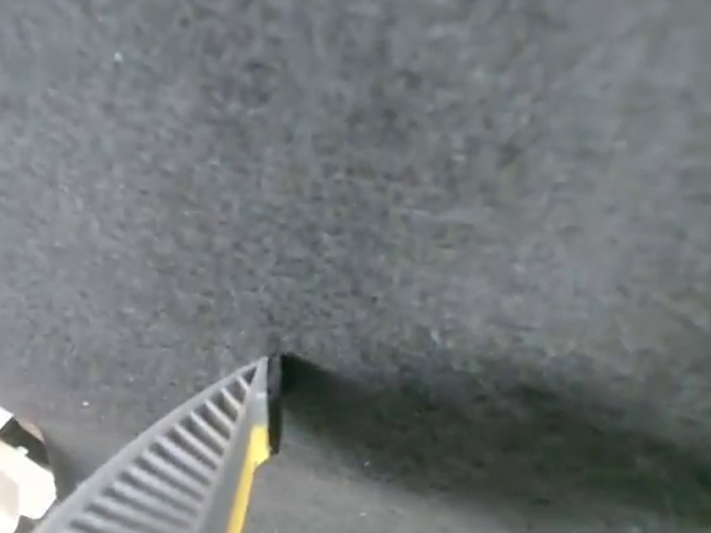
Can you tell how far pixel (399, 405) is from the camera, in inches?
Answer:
5.7 in
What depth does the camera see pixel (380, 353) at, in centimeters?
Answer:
13.4 cm
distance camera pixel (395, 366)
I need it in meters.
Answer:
0.136 m
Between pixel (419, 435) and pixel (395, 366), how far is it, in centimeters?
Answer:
2.2 cm
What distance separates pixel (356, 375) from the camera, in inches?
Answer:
5.4 in
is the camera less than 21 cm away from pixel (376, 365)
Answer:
yes
